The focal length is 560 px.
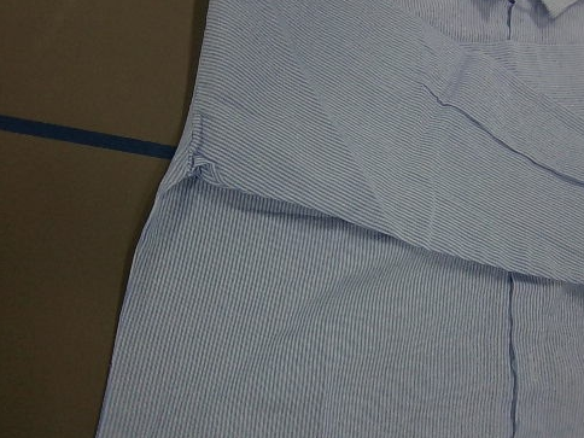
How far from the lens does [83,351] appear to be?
0.33m

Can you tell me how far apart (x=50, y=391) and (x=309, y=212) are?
0.19 metres

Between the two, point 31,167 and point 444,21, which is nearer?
point 31,167

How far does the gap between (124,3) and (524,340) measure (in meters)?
0.37

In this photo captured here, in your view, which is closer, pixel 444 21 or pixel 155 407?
pixel 155 407

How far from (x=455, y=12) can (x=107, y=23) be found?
0.28m

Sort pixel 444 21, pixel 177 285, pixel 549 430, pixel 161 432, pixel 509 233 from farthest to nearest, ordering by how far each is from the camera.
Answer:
1. pixel 444 21
2. pixel 509 233
3. pixel 549 430
4. pixel 177 285
5. pixel 161 432

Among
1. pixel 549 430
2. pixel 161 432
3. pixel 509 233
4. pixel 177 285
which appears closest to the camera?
pixel 161 432

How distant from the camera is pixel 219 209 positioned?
36.9cm

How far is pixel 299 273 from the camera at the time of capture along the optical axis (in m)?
0.37

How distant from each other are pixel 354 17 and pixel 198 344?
27.1 cm

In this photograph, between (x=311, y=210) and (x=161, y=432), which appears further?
(x=311, y=210)

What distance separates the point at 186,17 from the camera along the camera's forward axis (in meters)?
0.40

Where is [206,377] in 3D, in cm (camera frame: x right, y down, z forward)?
(-5.0, 9.4, 33.7)

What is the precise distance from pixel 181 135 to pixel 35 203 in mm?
98

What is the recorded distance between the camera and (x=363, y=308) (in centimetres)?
37.0

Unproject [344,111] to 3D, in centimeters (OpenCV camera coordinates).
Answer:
(3.9, -7.9, 41.1)

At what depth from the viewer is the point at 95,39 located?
385 millimetres

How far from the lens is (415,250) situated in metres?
0.39

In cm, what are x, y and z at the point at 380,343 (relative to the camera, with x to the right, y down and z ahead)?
(5.8, 8.2, 36.6)

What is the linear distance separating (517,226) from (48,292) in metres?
0.32

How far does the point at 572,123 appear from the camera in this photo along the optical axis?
456 mm

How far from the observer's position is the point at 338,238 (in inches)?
14.98
